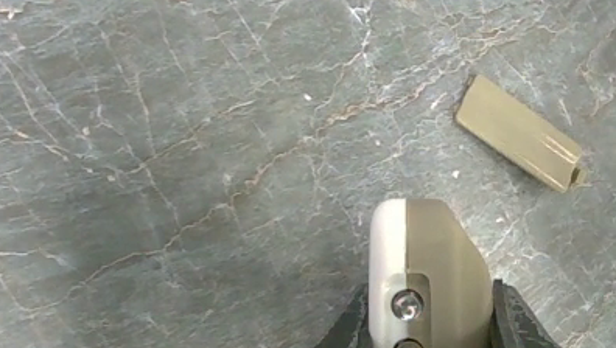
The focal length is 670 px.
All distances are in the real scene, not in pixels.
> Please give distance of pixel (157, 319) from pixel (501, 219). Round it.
13 centimeters
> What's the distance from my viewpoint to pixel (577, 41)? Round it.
28 centimeters
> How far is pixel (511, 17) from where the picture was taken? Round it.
27 centimeters
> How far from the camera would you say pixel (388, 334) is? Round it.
11 centimeters
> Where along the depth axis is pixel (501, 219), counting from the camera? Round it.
25 centimeters
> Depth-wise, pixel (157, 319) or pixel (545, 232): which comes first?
pixel (157, 319)
